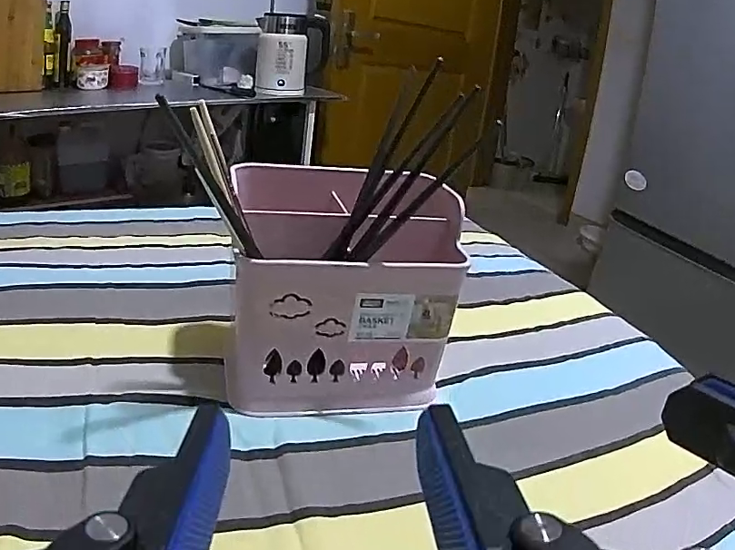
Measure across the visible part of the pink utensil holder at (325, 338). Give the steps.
Actual span ≈ 13.9 cm
Edges: (233, 288), (459, 296)
Span in pixels = √((459 - 233)² + (296 - 288)²) = 226 px
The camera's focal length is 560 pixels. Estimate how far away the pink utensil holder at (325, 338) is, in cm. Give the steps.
Depth = focal length × actual span / span in pixels = 560 × 13.9 / 226 = 34.4 cm
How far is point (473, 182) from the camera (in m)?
3.48
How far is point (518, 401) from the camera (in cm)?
38.5
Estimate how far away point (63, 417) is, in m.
0.32
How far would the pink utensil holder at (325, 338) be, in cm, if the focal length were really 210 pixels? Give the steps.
Depth = focal length × actual span / span in pixels = 210 × 13.9 / 226 = 12.9 cm
